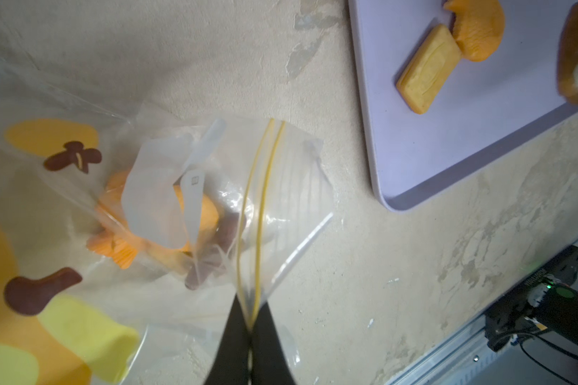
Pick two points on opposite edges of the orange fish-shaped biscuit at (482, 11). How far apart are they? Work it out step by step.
Real size ≈ 3.7 cm
Opposite edges: (455, 20), (501, 6)
Size in the image = √((501 - 455)² + (20 - 6)²) = 48 px
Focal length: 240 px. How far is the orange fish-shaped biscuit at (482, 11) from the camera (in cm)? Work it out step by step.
Depth = focal length × real size / size in the image = 240 × 3.7 / 48 = 18.5 cm
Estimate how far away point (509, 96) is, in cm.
23.1
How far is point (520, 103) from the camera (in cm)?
23.9
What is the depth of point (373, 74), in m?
0.180
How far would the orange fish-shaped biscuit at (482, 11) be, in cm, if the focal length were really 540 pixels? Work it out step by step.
Depth = focal length × real size / size in the image = 540 × 3.7 / 48 = 41.6 cm
